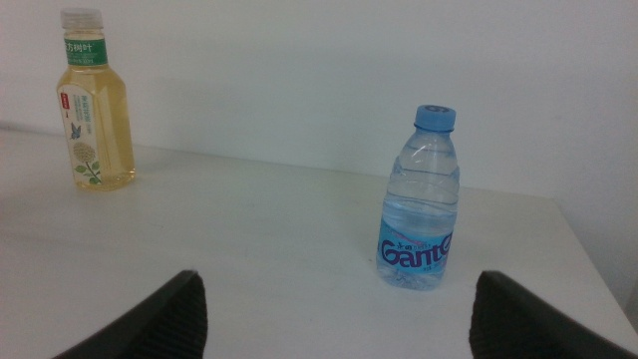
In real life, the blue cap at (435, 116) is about 3.0 cm long.
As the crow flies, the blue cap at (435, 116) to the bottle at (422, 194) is 6.7 cm.
